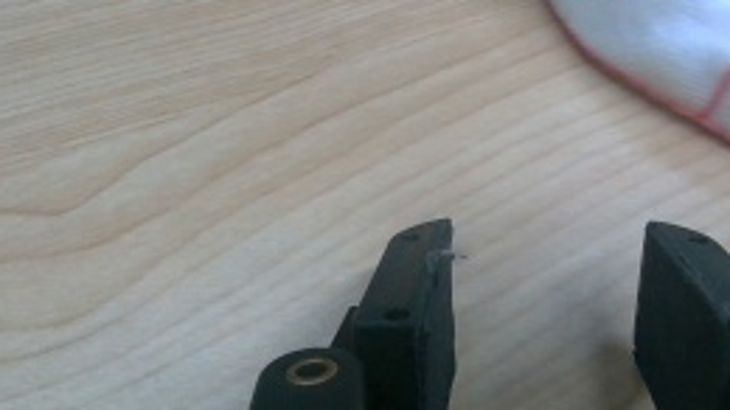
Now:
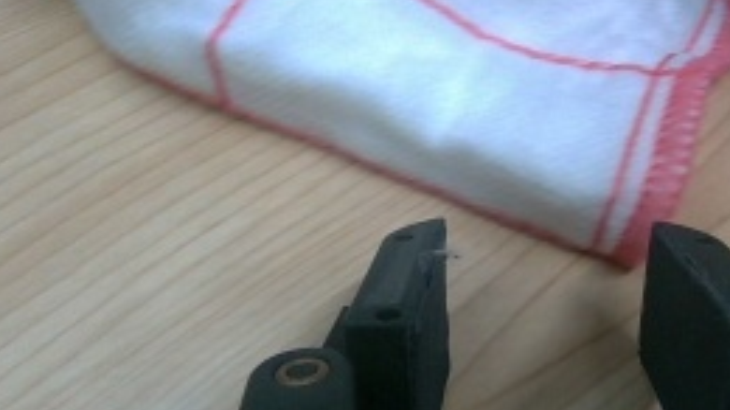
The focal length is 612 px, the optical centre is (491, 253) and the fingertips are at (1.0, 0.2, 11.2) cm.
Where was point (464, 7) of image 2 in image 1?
out of view
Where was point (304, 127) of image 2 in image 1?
out of view
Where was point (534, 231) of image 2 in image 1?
out of view
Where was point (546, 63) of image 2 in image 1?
out of view
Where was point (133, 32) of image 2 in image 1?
[648, 39]
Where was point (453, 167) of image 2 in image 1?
out of view
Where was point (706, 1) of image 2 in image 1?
out of view
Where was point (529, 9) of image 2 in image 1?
out of view
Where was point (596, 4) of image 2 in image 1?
out of view
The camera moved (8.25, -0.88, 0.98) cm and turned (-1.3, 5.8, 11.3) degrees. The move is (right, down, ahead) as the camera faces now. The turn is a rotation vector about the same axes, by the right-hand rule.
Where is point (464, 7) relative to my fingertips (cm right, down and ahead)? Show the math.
Match in image 1: out of view, so can't triangulate
Estimated depth ≈ 12.6 cm
Right of the camera = (x - centre x) * depth / focal length = (464 - 491) * 12.6 / 612 = -0.6 cm
Down from the camera = (y - centre y) * depth / focal length = (7 - 253) * 12.6 / 612 = -5.1 cm
From the fingertips = (right, down, depth) - fingertips = (-0.6, -5.1, 12.6) - (1.0, 0.2, 11.2) = (-1.6, -5.3, 1.4) cm
Between the fingers? no
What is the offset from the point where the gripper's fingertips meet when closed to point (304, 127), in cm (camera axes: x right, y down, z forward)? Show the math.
Match in image 1: out of view, so can't triangulate
Estimated depth ≈ 12.4 cm
Right of the camera = (x - centre x) * depth / focal length = (304 - 491) * 12.4 / 612 = -3.8 cm
Down from the camera = (y - centre y) * depth / focal length = (127 - 253) * 12.4 / 612 = -2.6 cm
From the fingertips = (right, down, depth) - fingertips = (-3.8, -2.6, 12.4) - (1.0, 0.2, 11.2) = (-4.8, -2.8, 1.2) cm
Between the fingers? no
